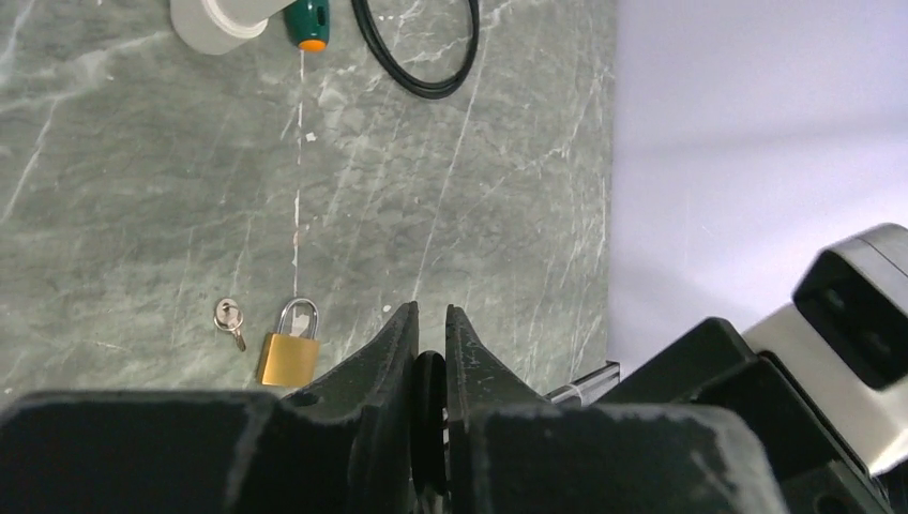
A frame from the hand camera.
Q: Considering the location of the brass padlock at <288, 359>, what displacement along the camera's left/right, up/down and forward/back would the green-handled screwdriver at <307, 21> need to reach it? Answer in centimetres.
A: left by 1.5cm / down by 20.7cm / forward by 1.0cm
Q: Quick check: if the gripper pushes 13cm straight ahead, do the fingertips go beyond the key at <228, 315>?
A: yes
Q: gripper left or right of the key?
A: right
